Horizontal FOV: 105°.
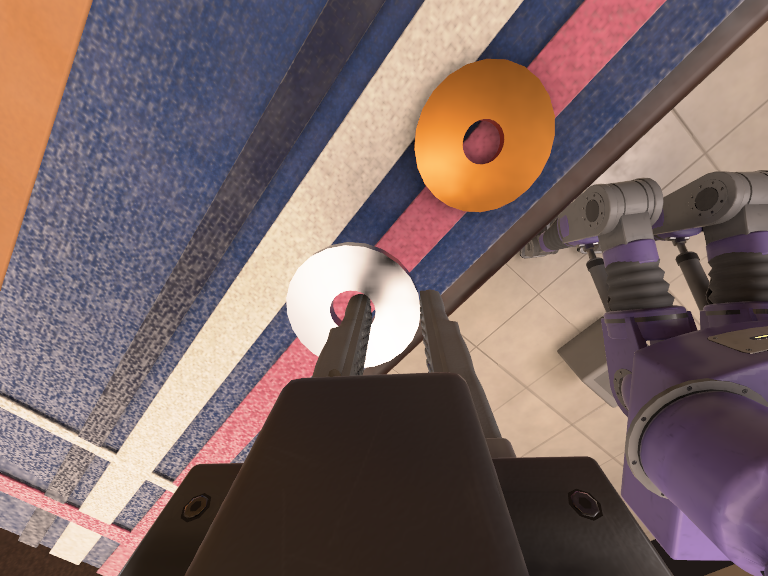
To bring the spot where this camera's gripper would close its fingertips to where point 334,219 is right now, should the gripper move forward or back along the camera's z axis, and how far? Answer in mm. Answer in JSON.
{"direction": "forward", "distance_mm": 82}

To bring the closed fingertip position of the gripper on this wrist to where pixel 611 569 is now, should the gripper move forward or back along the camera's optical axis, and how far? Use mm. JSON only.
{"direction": "back", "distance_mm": 128}

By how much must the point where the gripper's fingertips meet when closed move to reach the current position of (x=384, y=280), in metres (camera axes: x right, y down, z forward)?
(-0.006, -0.014, -0.011)

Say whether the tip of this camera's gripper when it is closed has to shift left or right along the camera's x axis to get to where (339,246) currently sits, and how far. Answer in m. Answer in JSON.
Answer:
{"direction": "left", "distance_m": 0.030}

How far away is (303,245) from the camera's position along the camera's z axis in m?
0.261

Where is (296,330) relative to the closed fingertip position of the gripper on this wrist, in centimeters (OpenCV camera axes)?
(-5.8, 1.5, 0.3)

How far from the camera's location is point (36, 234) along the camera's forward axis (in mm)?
274

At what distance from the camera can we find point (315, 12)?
20.2 centimetres

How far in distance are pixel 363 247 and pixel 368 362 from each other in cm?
7.0

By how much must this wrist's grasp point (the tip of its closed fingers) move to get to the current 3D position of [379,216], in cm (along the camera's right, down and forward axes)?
(-1.0, -7.2, 8.5)

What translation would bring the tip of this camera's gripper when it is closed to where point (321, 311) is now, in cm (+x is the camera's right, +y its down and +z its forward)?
(-4.2, 0.3, -0.2)

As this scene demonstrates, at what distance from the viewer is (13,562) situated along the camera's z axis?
1024 millimetres

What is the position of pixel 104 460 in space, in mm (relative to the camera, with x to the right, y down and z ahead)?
(-376, 232, 395)

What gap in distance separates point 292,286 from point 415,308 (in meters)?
0.069

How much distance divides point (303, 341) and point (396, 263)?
0.240 ft

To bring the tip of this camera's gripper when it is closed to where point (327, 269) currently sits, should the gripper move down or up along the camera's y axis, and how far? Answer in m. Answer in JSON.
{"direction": "up", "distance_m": 0.020}

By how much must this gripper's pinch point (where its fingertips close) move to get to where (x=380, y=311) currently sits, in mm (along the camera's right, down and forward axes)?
(-8, 3, -4)

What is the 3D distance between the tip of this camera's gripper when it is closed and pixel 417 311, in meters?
0.014

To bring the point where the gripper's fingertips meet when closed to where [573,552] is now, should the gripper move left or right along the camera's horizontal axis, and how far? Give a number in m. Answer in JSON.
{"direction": "right", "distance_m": 0.021}

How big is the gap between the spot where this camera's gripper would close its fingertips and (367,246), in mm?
38
